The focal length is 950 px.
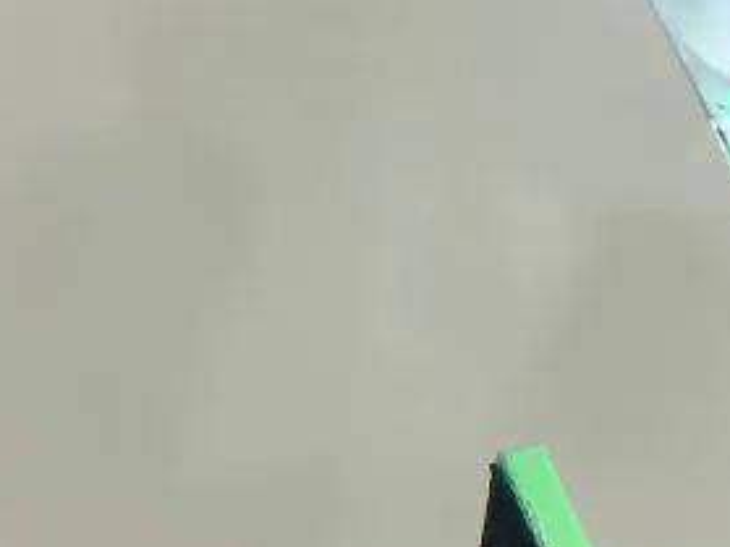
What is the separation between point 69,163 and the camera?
490 millimetres

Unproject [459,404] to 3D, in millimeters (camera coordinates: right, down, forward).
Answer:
(44, 60, 438)

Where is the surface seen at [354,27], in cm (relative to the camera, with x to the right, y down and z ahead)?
(-0.5, -15.8, 59.9)

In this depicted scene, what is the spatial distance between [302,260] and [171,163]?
9.4cm

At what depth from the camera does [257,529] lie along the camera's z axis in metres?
0.383

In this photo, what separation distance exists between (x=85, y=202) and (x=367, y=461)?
0.199 m

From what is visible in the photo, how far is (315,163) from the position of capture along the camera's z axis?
1.701 ft

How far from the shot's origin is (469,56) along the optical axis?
1.971ft

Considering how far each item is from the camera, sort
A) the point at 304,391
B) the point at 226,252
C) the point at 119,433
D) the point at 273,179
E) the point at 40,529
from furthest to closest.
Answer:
the point at 273,179 → the point at 226,252 → the point at 304,391 → the point at 119,433 → the point at 40,529

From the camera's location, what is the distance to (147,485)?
385 millimetres

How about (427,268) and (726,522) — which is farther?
(427,268)

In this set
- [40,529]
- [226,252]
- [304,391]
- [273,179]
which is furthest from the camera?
[273,179]

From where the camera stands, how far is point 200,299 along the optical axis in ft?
1.475

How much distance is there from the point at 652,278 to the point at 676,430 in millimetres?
93

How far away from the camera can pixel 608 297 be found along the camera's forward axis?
1.619ft

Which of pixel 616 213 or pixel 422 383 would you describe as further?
pixel 616 213

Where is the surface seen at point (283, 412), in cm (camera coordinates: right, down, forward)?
(-3.5, 6.2, 42.0)

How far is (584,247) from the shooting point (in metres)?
0.513

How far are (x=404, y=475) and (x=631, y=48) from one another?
14.69 inches

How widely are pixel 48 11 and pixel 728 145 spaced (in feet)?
1.932

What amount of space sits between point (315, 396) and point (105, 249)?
12.9cm

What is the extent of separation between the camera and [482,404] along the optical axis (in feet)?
1.445

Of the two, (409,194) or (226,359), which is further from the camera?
(409,194)
